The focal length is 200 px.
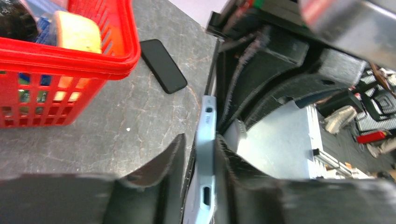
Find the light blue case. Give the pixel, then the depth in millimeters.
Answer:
[205,140], 131 millimeters

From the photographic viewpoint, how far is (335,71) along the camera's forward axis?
3.56 inches

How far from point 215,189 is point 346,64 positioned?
102 mm

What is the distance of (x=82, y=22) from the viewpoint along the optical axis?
22.3 centimetres

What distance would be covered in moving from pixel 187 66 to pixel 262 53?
0.502m

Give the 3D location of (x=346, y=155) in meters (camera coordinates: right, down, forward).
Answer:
(2.190, 0.653, 3.015)

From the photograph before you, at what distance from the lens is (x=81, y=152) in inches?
13.52

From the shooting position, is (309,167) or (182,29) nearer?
(182,29)

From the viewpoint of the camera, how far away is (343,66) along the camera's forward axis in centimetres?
9.0

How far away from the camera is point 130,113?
424 mm

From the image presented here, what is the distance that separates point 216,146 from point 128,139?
324 millimetres

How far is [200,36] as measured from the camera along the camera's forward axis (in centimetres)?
67.2

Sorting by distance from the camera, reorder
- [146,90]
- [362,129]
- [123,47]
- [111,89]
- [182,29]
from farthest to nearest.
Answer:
[362,129], [182,29], [146,90], [111,89], [123,47]

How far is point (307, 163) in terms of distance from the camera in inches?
29.14

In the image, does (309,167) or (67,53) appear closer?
(67,53)

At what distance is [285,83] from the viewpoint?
0.110m

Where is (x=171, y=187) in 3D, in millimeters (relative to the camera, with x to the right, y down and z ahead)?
(-11, 28, 76)

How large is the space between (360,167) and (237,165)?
406.1 centimetres
